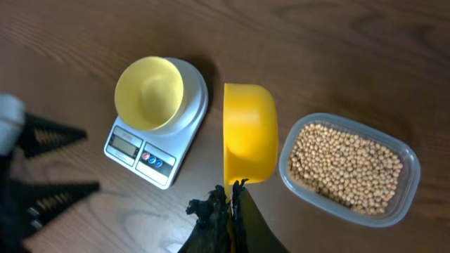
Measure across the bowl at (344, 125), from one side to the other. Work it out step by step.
Physical size ≈ 12.3 cm
Edge pixels: (331, 213), (366, 125)
Apparent size = √((366 − 331)² + (213 − 125)²) = 95 px
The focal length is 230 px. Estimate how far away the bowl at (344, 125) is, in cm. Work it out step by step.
Distance = focal length × physical size ÷ apparent size = 230 × 12.3 ÷ 95 = 29.8 cm
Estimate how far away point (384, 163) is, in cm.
29.6
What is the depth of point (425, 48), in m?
0.359
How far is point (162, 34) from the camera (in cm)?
46.4
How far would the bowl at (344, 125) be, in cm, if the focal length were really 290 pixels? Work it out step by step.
Distance = focal length × physical size ÷ apparent size = 290 × 12.3 ÷ 95 = 37.5 cm
